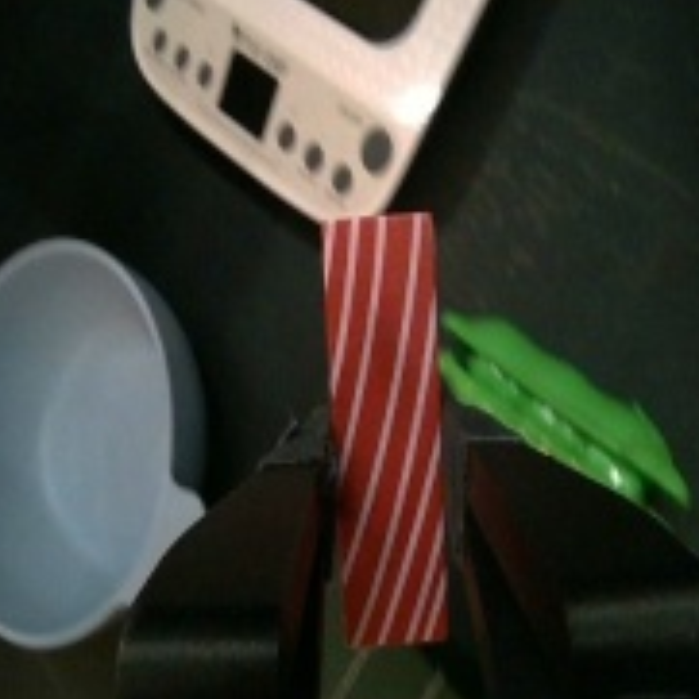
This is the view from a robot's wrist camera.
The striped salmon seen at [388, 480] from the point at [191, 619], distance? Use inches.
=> About 2.5 inches
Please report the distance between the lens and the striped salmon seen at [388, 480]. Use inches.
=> About 5.1 inches
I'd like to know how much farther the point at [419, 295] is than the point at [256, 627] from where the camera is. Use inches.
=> About 2.1 inches
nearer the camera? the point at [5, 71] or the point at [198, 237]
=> The point at [198, 237]
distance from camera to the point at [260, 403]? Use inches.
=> About 11.1 inches
